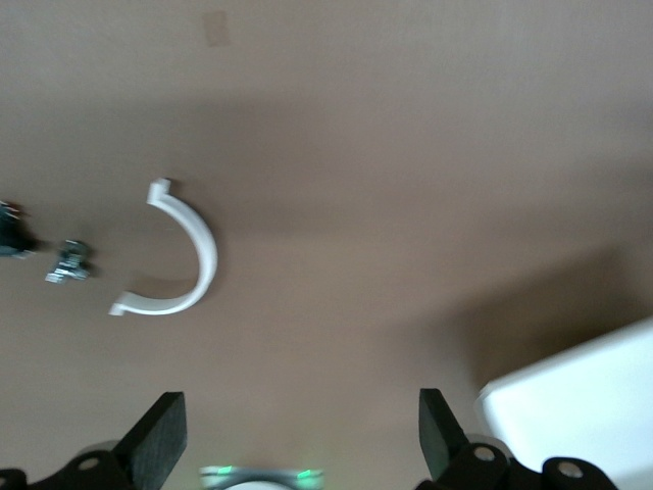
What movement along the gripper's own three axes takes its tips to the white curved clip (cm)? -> Move 18cm to the left, 9cm up and 28cm forward.
